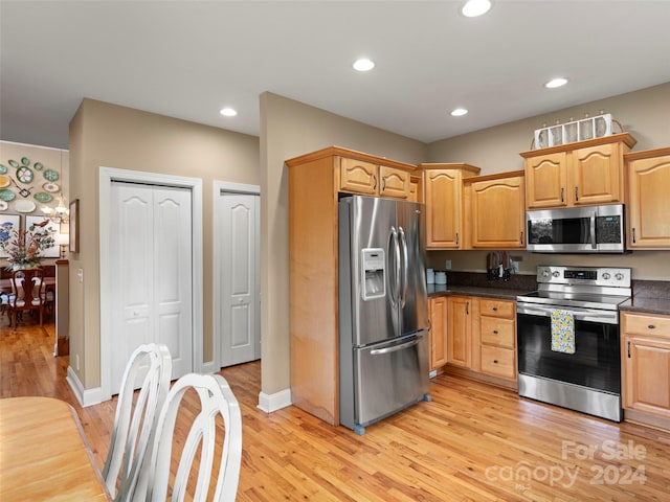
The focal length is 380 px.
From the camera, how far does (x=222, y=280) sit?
14.0 feet

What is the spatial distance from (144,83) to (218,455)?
9.44ft

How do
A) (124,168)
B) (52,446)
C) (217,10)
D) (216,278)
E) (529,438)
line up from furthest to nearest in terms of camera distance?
1. (216,278)
2. (124,168)
3. (529,438)
4. (217,10)
5. (52,446)

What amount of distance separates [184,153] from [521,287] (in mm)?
3817

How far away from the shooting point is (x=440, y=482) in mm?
2209

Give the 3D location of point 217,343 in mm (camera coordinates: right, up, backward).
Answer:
(-1311, -1031, -4188)

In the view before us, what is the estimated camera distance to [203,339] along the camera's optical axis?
4086 millimetres

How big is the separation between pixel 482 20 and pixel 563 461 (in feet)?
9.19

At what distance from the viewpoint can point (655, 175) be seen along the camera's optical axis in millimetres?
2994

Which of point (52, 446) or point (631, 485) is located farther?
point (631, 485)

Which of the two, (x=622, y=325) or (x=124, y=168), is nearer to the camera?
(x=622, y=325)

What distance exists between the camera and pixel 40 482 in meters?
1.01

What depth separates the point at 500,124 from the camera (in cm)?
420

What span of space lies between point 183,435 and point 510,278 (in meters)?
3.47

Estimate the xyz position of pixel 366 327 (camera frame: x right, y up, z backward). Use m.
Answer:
(0.24, -0.59, -2.88)

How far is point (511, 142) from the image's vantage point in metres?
4.12

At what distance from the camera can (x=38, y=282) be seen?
269 inches

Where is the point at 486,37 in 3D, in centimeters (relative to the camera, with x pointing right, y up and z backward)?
(99, 139, -245)

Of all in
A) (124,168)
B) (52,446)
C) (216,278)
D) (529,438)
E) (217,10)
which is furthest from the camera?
(216,278)

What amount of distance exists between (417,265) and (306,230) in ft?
3.36

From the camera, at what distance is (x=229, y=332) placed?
4344 mm

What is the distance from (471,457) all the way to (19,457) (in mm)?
2392

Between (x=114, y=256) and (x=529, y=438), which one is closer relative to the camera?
(x=529, y=438)
